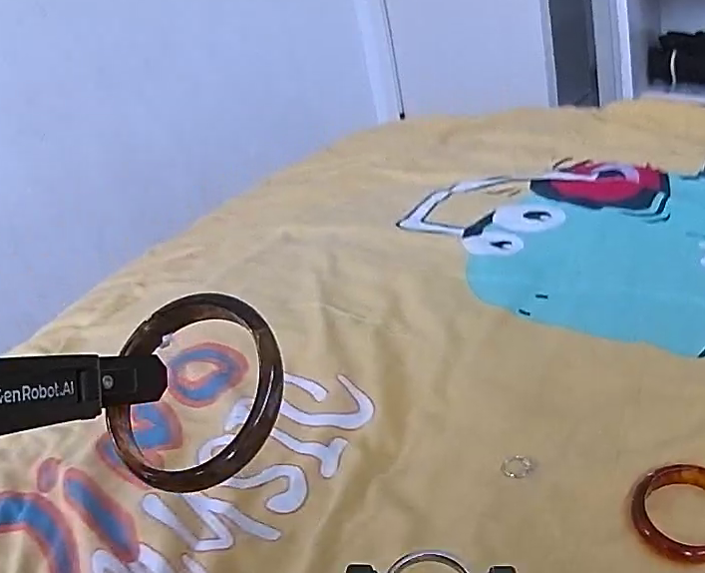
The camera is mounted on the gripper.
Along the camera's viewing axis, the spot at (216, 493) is 0.428 meters out.
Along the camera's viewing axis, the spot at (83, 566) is 0.385 meters out.
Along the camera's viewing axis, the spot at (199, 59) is 1.849 meters out.
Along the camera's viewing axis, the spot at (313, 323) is 0.607 meters out.
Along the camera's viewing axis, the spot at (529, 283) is 0.601 meters out.
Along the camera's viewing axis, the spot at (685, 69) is 1.439 meters out.
